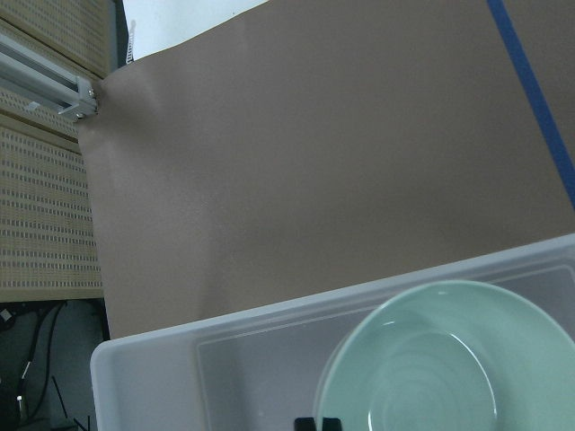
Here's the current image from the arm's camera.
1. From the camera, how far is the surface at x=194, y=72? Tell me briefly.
About 40.1 cm from the camera.
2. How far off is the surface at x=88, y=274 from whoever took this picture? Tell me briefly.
About 115.3 cm.
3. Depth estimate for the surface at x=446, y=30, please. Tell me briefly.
About 32.7 cm.
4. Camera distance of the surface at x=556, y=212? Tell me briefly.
Roughly 28.5 cm from the viewpoint.
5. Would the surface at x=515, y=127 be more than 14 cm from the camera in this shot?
yep
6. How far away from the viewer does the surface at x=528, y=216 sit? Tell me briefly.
It's about 29.0 cm away.
